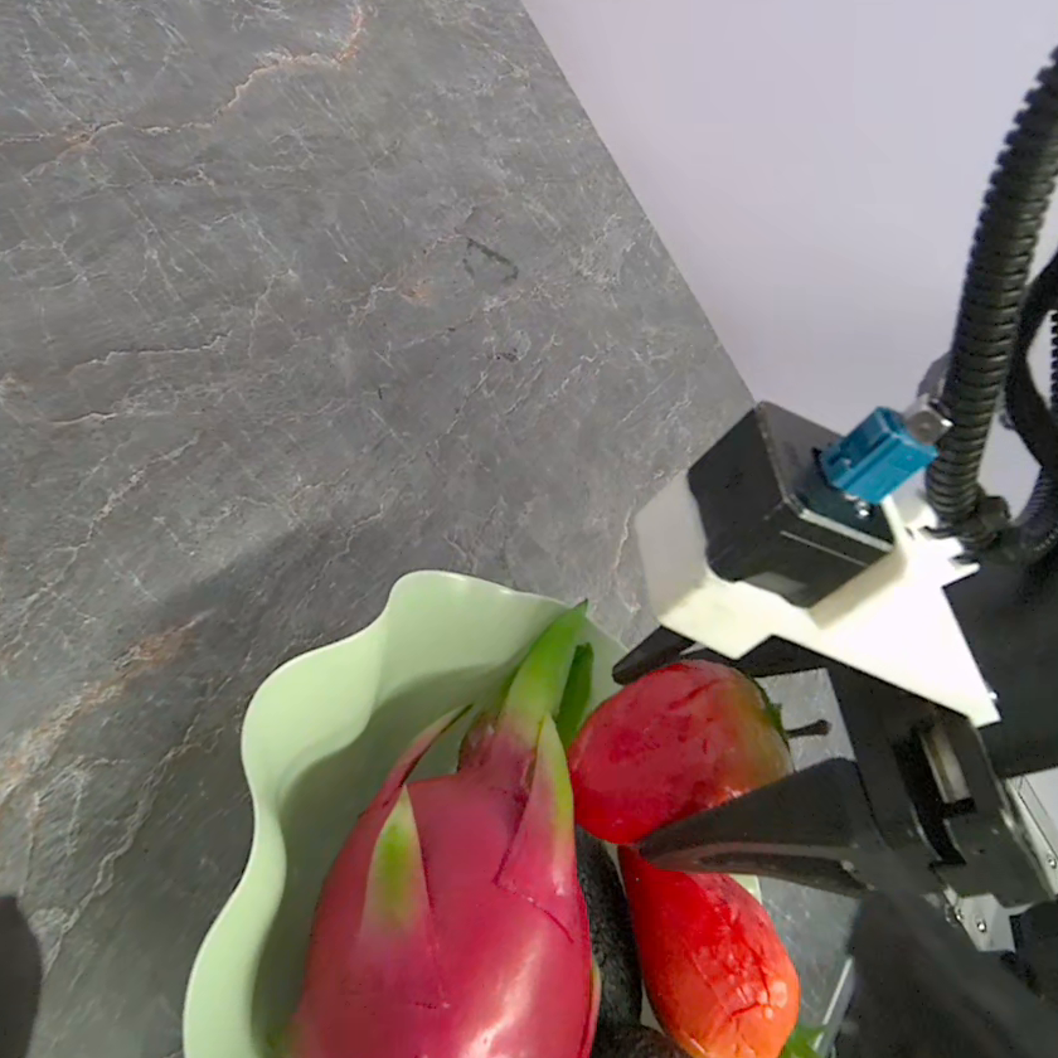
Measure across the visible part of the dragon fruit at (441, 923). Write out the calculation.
Physical span ≈ 7.6 cm
Endpoints: (313, 929), (586, 918)
Apparent span = √((586 - 313)² + (929 - 918)²) = 273 px
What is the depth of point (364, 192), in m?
0.473
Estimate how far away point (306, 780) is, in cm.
28.1
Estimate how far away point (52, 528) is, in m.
0.289
